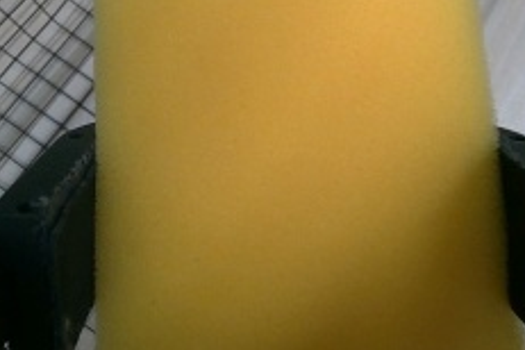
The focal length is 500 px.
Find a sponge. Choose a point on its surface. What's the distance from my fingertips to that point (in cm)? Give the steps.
Where the fingertips would meet: pixel (287, 151), depth ≈ 11.4 cm
Sponge: pixel (292, 142), depth ≈ 8.0 cm
Ahead = object depth − fingertip depth = 8.0 − 11.4 = -3.4 cm
Right of the fingertips ≈ -0.2 cm
Down from the fingertips ≈ -0.4 cm
Total distance = √(ahead² + right² + down²) = √((-3.4)² + (-0.2)² + (-0.4)²) = 3.4 cm
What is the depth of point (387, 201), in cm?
7.9
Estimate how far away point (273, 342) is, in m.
0.07
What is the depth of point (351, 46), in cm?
8.2
